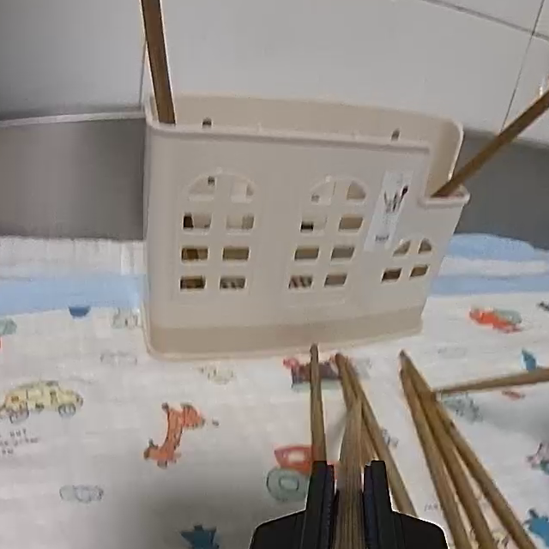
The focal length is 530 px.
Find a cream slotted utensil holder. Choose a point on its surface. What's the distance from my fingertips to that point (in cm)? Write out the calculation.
Where the fingertips would meet: pixel (349, 480), depth ~ 13.1 cm
Cream slotted utensil holder: pixel (294, 227), depth ~ 27.5 cm
Forward = object depth - fingertip depth = 27.5 - 13.1 = 14.4 cm
Right of the fingertips ~ -2.9 cm
Down from the fingertips ~ -9.6 cm
Distance = sqrt(forward**2 + right**2 + down**2) = sqrt(14.4**2 + (-2.9)**2 + (-9.6)**2) = 17.5 cm
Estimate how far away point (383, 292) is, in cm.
33.8
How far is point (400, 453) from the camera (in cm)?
28.7
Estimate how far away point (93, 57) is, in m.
0.295
